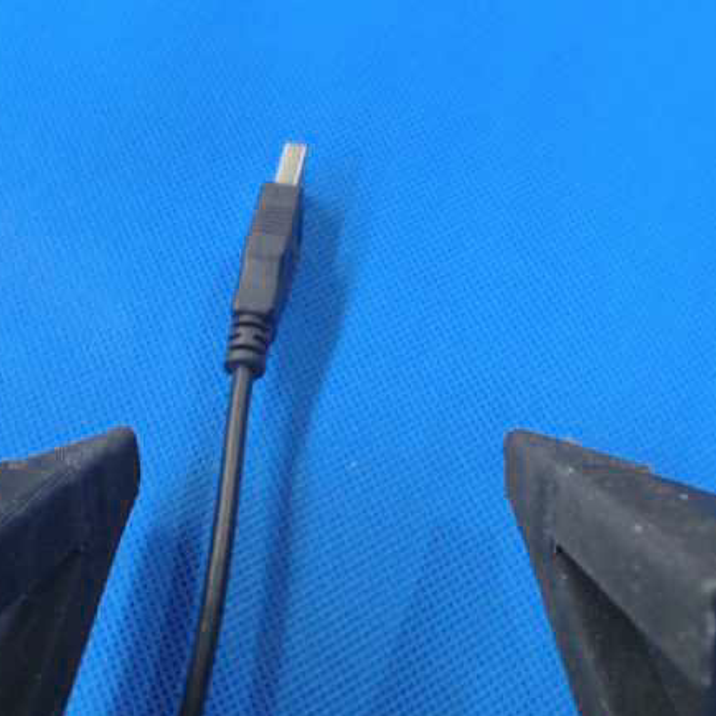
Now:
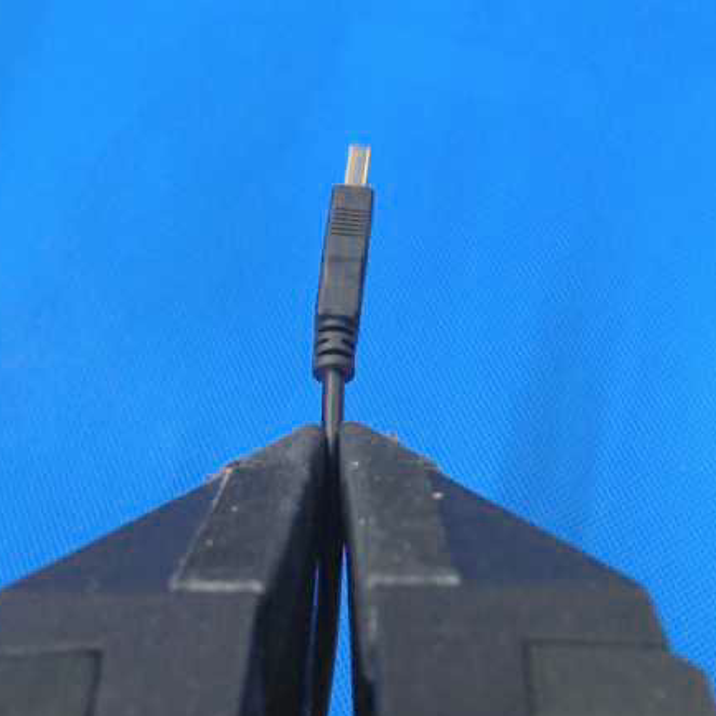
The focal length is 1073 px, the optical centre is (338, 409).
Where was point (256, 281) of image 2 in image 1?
[226, 135]
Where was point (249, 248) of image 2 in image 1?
[218, 98]
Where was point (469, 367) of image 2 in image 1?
[493, 236]
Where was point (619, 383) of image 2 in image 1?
[682, 257]
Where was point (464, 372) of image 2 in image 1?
[487, 242]
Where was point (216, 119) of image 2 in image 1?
out of view
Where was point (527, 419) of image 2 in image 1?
[568, 299]
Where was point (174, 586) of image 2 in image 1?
on the gripper
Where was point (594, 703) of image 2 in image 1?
on the gripper
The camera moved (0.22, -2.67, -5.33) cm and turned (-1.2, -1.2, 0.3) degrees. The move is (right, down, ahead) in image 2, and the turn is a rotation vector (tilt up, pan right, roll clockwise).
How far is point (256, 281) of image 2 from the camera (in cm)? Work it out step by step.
Same point in image 1: (226, 135)
Lens distortion: small
Without the rotation = (226, 135) rotated by (1.2, 1.2, -0.3) degrees = (247, 112)
Shift in y = 112 − 281 = -169 px
Pixels from centre = 112 − 409 = -297 px
Depth = (focal length × move down − pixels from centre × move ahead) / shift = (1073 × (-2.67) − (-297) × (-5.33)) / (-169) = (-2864.91 − 1583.01) / (-169) = -4447.92 / (-169) = 26.3 cm
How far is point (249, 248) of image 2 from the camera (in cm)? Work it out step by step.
Same point in image 1: (218, 98)
Lens distortion: small
Without the rotation = (218, 98) rotated by (1.2, 1.2, -0.3) degrees = (238, 75)
Shift in y = 75 − 248 = -173 px
Pixels from centre = 75 − 409 = -334 px
Depth = (focal length × move down − pixels from centre × move ahead) / shift = (1073 × (-2.67) − (-334) × (-5.33)) / (-173) = (-2864.91 − 1780.22) / (-173) = -4645.13 / (-173) = 26.9 cm
